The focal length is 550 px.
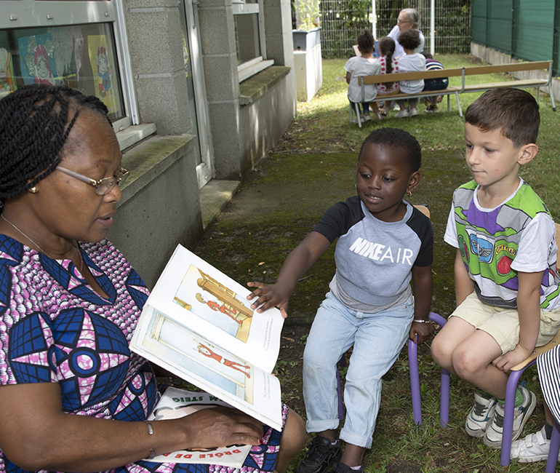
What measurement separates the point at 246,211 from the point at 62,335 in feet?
14.0

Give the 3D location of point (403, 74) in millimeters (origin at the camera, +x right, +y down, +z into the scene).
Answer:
(1987, -2608, 8828)

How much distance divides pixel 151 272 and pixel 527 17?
40.8ft

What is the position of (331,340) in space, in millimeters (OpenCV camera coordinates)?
(222, 449, 2375)

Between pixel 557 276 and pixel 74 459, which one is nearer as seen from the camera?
pixel 74 459

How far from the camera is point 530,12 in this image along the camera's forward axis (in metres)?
12.6

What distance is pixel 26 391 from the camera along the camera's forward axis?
1.27 metres

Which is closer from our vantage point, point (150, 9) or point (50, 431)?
point (50, 431)

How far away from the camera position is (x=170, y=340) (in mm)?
1541

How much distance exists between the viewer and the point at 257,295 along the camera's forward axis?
6.56 ft

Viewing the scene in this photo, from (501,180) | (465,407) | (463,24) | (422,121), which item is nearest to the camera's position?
(501,180)

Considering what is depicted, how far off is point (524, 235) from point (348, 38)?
18979 mm

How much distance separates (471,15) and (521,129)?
64.3 feet

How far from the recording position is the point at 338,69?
1683 centimetres

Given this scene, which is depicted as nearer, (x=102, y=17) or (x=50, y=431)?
(x=50, y=431)

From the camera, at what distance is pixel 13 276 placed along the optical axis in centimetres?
136

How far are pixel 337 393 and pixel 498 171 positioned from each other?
1204 mm

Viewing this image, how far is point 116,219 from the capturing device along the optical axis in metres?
3.29

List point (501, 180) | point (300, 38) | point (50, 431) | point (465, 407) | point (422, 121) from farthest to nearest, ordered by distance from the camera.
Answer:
point (300, 38)
point (422, 121)
point (465, 407)
point (501, 180)
point (50, 431)

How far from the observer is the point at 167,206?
4.16m

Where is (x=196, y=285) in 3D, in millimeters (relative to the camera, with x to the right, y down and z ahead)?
(-272, 160, 1787)

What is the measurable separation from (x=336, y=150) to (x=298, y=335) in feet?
15.9

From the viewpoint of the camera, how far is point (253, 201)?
19.6 ft
